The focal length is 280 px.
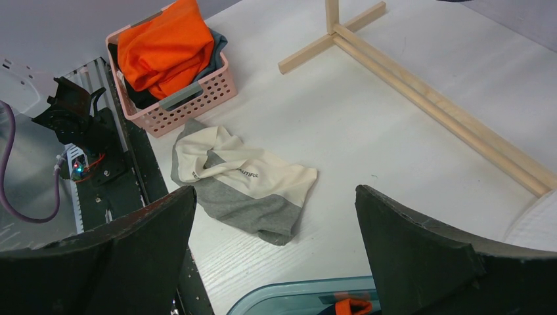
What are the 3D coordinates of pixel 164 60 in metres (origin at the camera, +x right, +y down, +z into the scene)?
(-0.215, -0.187, 0.540)

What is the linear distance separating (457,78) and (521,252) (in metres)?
0.540

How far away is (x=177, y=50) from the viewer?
0.537 meters

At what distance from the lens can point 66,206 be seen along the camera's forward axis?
1.754ft

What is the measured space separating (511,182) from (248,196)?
0.382 metres

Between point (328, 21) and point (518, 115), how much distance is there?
36.6 centimetres

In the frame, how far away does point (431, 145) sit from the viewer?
1.477ft

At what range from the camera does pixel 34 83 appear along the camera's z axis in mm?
431

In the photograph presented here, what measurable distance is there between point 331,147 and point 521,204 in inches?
10.76

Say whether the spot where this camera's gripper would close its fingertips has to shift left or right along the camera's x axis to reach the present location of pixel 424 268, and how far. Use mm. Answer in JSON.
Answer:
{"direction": "right", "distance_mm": 44}

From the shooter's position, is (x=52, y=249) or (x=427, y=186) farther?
(x=427, y=186)

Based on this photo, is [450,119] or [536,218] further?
[450,119]

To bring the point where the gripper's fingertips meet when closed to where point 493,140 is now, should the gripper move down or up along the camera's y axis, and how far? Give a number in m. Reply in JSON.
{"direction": "up", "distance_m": 0.042}

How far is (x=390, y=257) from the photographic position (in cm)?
10.4

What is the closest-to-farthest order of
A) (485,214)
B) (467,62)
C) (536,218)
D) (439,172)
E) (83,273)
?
(83,273)
(536,218)
(485,214)
(439,172)
(467,62)

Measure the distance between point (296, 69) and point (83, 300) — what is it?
575 mm

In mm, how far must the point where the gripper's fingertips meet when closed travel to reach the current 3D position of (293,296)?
215

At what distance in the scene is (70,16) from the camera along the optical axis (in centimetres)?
66.9

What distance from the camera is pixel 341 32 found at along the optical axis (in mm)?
566

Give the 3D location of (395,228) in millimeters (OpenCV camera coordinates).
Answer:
(42, 25, 100)

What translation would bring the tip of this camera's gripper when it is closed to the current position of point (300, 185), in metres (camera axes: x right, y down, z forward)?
(0.039, 0.026, 0.306)

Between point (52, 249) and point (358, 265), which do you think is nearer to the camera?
point (52, 249)

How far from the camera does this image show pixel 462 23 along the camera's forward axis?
1.836 feet

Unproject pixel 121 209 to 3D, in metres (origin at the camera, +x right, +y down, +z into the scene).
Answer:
(-0.278, 0.090, 0.506)

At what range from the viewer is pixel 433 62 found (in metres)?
0.528

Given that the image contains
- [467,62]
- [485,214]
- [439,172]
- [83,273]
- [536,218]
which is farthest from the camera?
[467,62]

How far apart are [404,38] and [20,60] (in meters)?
0.890
